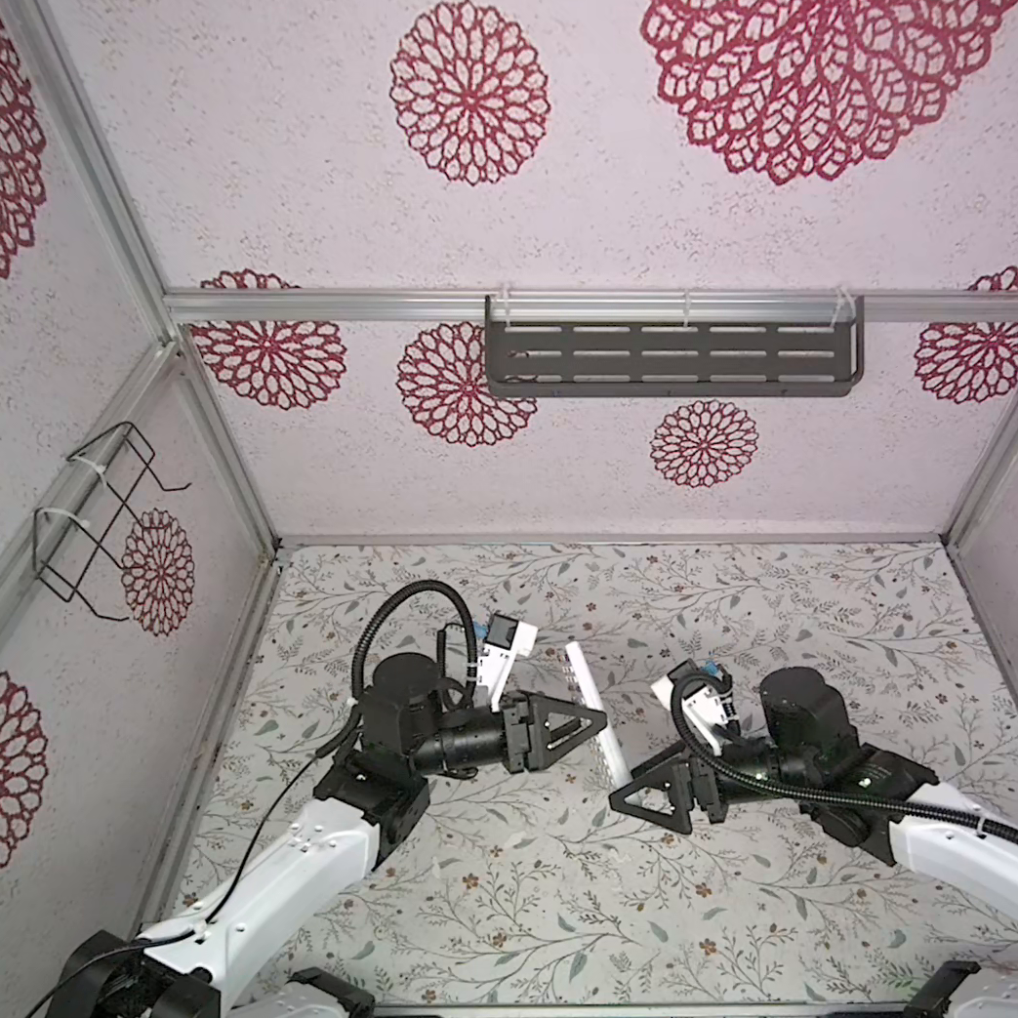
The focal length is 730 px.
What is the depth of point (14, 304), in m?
0.718
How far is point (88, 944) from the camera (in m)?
0.427
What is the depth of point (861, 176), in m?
0.845
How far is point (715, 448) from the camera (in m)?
1.159
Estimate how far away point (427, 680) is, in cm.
61.8
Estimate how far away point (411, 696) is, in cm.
60.4
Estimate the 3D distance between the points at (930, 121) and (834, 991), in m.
0.966
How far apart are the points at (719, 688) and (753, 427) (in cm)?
57.7
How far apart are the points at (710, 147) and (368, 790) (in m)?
0.777
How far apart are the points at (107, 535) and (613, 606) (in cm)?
67.3
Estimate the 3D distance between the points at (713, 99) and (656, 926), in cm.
92.3
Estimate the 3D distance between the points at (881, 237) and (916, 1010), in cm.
86.7
